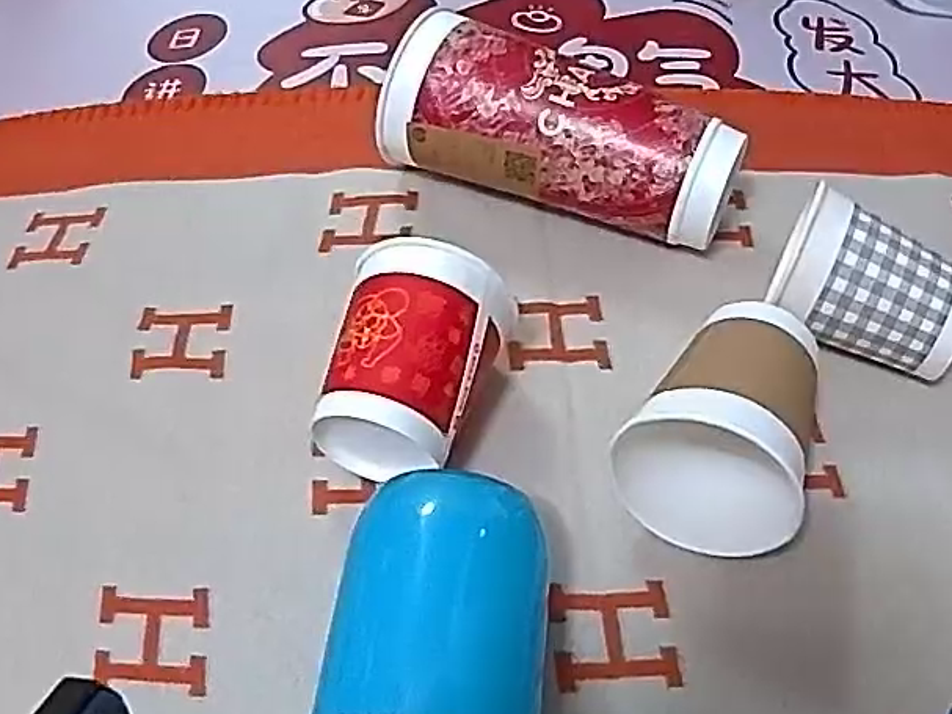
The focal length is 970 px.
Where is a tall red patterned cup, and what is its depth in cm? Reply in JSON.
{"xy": [493, 107], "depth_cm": 45.1}
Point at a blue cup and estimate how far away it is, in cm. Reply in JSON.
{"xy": [439, 617], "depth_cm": 29.8}
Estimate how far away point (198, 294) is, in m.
0.460
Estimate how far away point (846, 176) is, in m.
0.532
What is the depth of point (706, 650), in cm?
35.6
